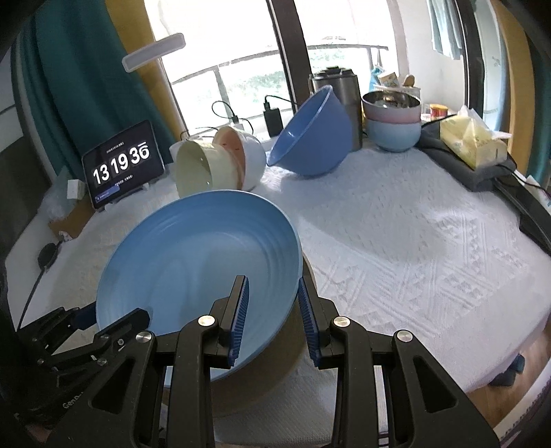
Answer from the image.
shallower of the point at column 350, row 308 and the point at column 267, row 154: point at column 350, row 308
shallower of the point at column 152, row 74 and the point at column 440, row 263: point at column 440, row 263
shallower of the point at column 395, row 120 and the point at column 133, row 286: point at column 133, row 286
the point at column 176, row 319 distance from lens (cm): 15
d(the point at column 152, row 74, the point at column 395, row 120) (cm): 54
distance the point at column 267, row 154 to the point at column 350, row 308 (cm): 36
